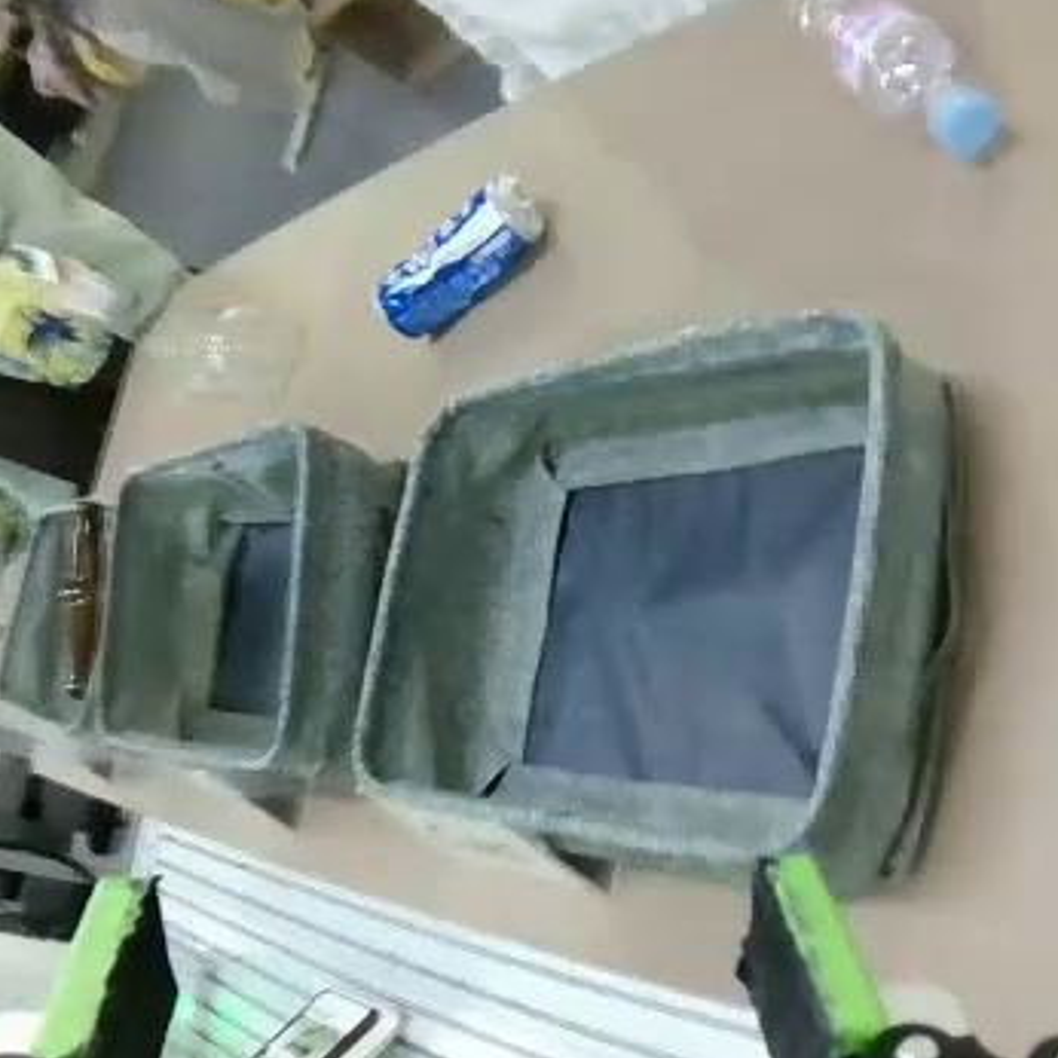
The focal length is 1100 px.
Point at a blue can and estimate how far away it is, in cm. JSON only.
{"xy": [475, 249], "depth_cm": 71.1}
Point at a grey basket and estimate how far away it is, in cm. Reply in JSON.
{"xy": [481, 677], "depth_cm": 61.7}
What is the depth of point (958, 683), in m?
0.412
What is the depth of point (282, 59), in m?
2.487
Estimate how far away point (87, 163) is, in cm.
581.7
